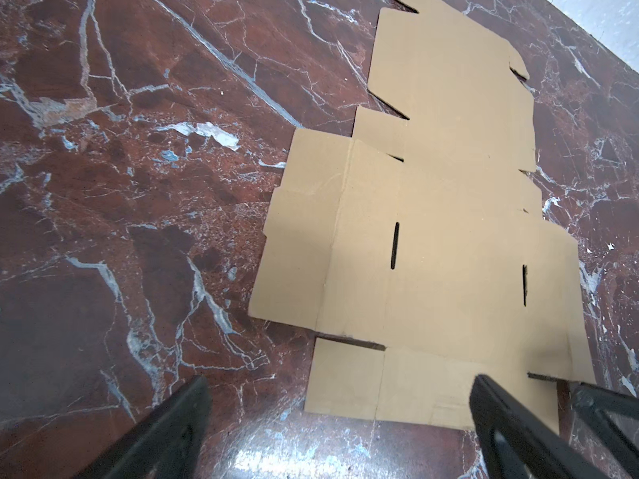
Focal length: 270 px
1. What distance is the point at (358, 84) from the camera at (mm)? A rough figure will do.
264
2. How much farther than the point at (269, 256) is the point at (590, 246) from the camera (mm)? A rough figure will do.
112
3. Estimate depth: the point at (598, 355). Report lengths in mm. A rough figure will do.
274
